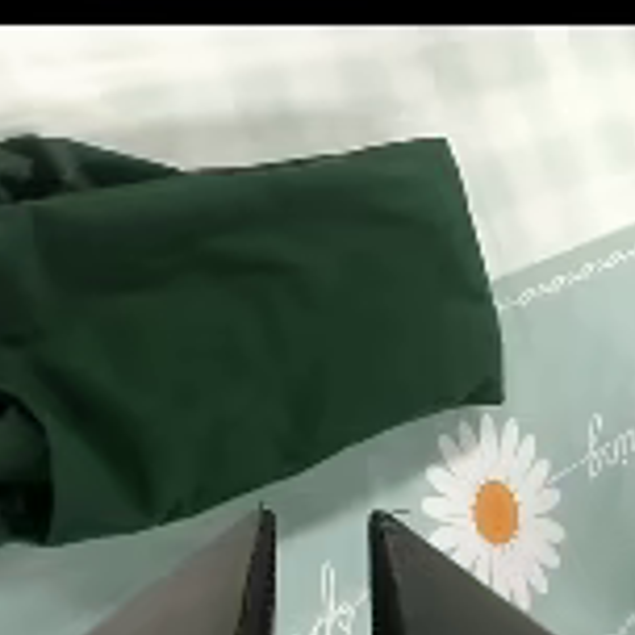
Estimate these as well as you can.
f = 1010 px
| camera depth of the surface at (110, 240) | 17.1 inches |
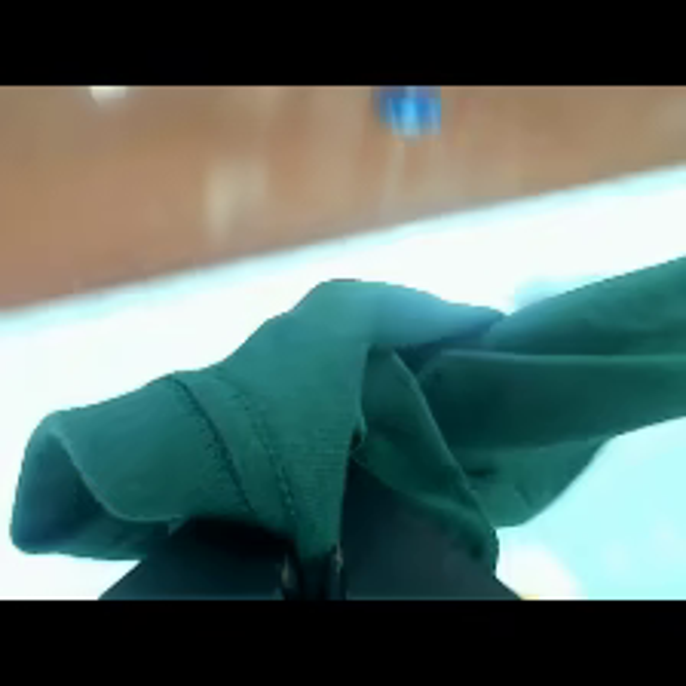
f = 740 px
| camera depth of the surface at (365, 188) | 41.3 inches |
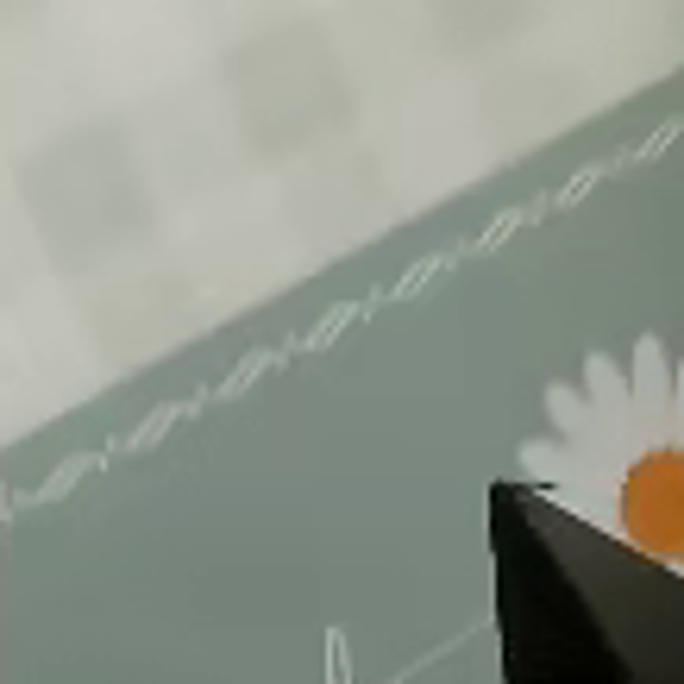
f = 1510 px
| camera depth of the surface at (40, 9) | 19.5 inches |
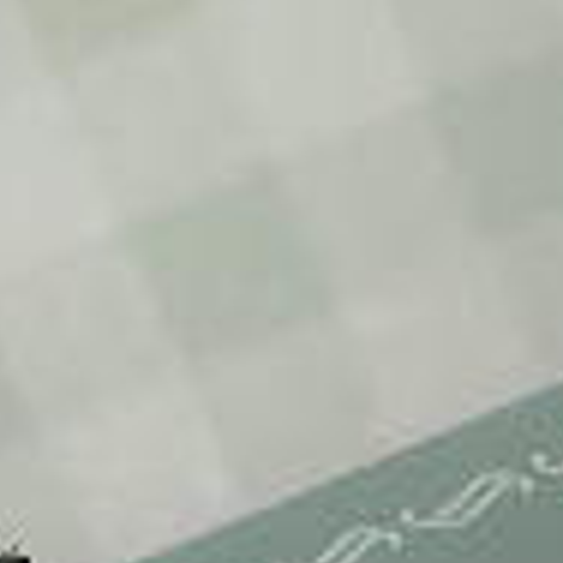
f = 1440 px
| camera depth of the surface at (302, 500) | 13.7 inches |
